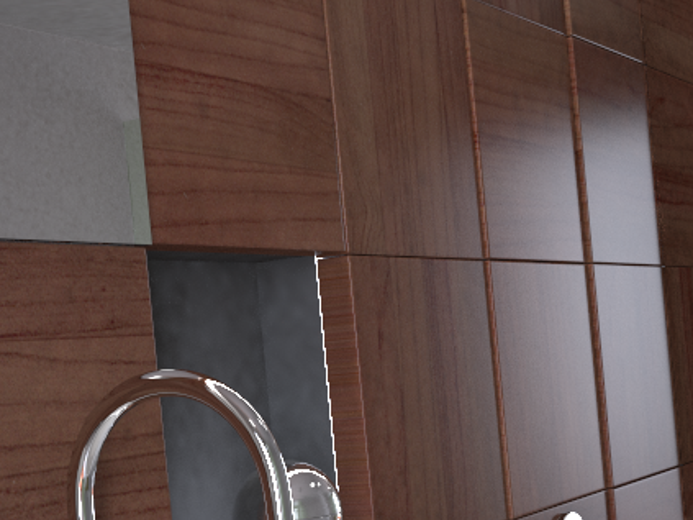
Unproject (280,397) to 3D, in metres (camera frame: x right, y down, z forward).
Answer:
(-0.07, 0.15, 1.53)

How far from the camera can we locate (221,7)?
136cm

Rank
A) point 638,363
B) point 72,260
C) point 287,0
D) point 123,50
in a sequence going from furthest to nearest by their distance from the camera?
1. point 638,363
2. point 287,0
3. point 123,50
4. point 72,260

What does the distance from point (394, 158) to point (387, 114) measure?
5 cm

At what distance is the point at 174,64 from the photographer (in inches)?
50.7

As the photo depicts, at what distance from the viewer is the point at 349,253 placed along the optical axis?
1.49m

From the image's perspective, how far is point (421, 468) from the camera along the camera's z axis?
61.7 inches

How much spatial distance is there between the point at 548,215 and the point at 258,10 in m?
0.65

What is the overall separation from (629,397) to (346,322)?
74cm

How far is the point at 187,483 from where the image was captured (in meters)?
1.41

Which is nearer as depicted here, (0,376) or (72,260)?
(0,376)

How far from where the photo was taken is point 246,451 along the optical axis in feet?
4.91

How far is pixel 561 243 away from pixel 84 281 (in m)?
0.94

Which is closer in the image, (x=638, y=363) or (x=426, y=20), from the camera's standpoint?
(x=426, y=20)

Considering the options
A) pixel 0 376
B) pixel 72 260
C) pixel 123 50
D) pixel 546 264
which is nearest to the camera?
pixel 0 376

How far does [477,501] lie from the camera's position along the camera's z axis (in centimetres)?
167

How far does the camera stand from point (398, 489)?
1.52 meters

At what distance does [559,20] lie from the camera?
203 centimetres

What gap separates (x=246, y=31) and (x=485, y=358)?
54 cm

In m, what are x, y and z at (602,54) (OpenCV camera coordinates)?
(0.38, -0.30, 2.14)

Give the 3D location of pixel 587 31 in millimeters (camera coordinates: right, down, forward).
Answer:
(346, -326, 2099)

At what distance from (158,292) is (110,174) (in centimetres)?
24

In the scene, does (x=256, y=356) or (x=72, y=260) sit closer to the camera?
(x=72, y=260)
